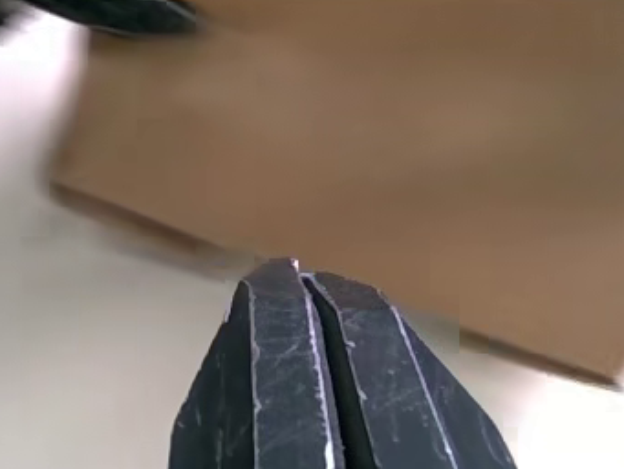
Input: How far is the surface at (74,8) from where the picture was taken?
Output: 21.9 cm
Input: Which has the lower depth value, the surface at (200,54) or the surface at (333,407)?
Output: the surface at (333,407)
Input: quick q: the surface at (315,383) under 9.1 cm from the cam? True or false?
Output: true
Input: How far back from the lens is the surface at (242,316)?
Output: 7.5 cm
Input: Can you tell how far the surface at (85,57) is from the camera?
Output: 23.7 cm
